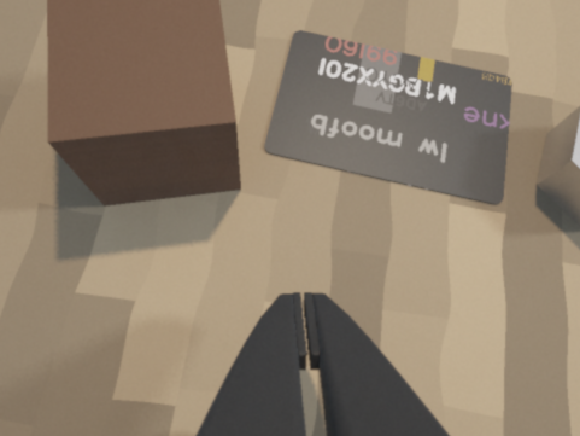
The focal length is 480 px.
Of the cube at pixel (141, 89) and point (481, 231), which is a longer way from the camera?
Point (481, 231).
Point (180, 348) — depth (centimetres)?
That's 14.6 centimetres.
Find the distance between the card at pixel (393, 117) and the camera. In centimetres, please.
Maybe 17.6 centimetres.
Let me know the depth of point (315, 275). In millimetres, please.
Somewhere near 156 millimetres.
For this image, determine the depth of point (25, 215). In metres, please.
Estimated at 0.156 metres.
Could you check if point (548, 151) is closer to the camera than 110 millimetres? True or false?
false
